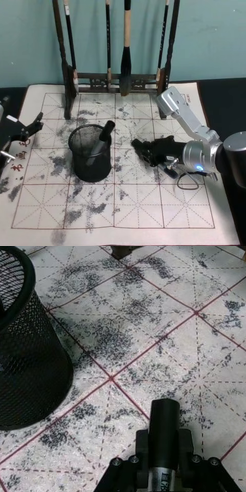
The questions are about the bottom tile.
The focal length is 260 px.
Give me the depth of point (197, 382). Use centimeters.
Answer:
20.6 cm.
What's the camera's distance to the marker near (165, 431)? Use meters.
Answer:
0.156 m.
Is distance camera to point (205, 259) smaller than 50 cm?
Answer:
Yes.
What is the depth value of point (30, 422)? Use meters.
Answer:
0.201 m.
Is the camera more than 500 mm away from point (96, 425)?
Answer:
No.
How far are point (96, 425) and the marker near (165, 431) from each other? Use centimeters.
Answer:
6.1 cm.
